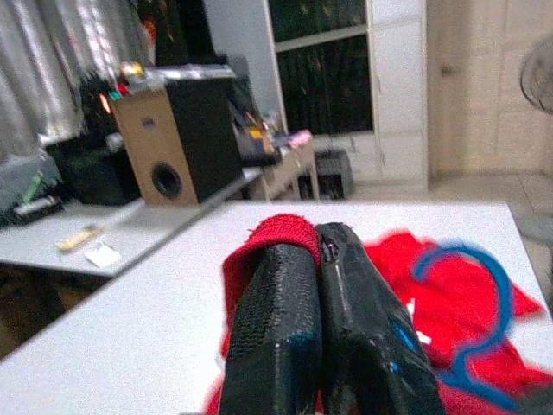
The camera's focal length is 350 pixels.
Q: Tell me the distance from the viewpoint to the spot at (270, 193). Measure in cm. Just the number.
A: 132.4
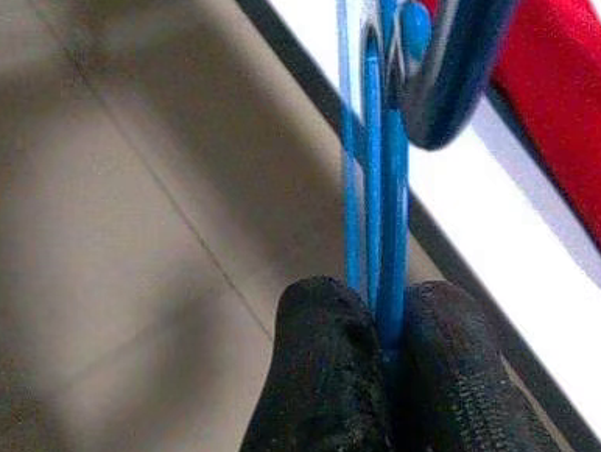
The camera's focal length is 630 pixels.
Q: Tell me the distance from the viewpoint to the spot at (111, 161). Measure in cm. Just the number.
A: 100.4
